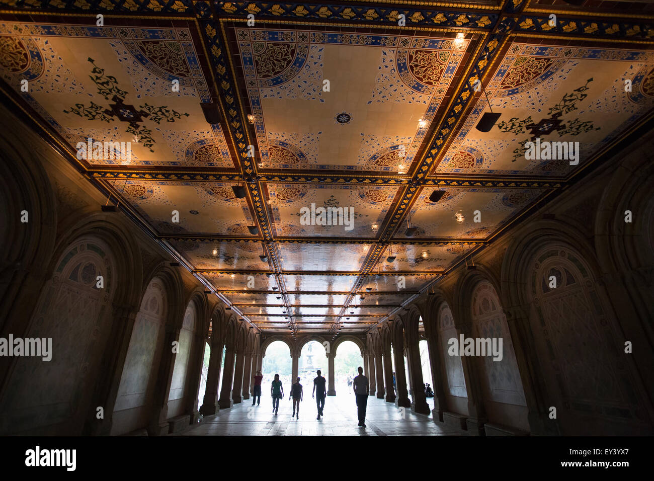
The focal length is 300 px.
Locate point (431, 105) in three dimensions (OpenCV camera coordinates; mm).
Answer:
(1270, -1629, 3625)

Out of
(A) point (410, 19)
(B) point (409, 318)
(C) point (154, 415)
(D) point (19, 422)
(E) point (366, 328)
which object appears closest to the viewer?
(A) point (410, 19)

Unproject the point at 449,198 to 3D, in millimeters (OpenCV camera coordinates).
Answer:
(2288, -775, 5594)

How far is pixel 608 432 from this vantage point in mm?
4723

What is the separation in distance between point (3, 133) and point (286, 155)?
10.9 feet

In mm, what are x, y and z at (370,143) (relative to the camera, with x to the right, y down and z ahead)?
(603, -1358, 4199)

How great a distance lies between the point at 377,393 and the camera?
1866 centimetres

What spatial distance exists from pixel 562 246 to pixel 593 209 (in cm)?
98

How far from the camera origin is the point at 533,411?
19.9ft

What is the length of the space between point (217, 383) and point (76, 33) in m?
12.4

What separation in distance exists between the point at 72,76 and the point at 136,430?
749 centimetres

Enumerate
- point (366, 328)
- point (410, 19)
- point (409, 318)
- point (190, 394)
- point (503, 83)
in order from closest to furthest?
1. point (410, 19)
2. point (503, 83)
3. point (190, 394)
4. point (409, 318)
5. point (366, 328)

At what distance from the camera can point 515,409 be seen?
696 centimetres

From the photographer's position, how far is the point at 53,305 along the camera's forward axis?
15.4 ft

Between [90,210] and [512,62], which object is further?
[90,210]

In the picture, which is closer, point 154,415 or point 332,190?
point 332,190

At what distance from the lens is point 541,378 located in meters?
6.14

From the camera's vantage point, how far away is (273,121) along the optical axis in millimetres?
3795

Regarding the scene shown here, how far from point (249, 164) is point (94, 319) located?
170 inches

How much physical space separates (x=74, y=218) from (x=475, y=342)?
9.72 meters

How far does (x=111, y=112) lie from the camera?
3730mm

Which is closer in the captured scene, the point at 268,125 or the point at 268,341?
the point at 268,125

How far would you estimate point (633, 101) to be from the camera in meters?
3.61
